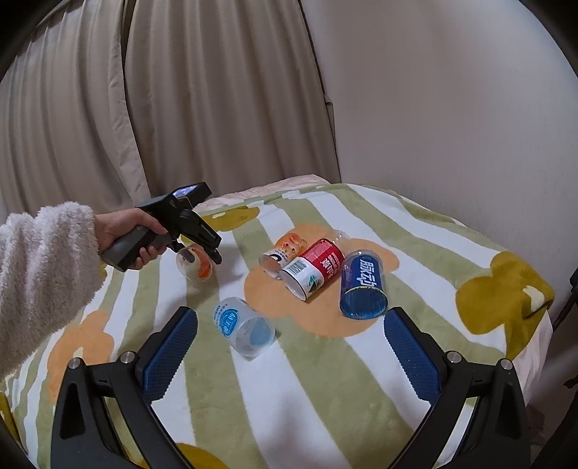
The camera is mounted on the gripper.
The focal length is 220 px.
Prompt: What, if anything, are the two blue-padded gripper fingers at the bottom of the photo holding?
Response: The gripper fingers are open and holding nothing.

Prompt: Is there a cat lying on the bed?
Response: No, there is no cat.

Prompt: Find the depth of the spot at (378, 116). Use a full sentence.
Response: The range from the camera to the spot at (378, 116) is 0.666 m.

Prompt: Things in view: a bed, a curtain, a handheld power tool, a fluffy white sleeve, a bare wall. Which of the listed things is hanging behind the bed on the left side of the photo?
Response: Curtain

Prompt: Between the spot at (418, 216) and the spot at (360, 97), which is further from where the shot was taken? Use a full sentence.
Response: Between the spot at (360, 97) and the spot at (418, 216), the greater distance from the camera belongs to the spot at (360, 97).

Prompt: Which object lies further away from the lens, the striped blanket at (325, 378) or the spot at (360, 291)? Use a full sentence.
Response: Looking at the striped blanket at (325, 378) and the spot at (360, 291), the one further back is the spot at (360, 291).

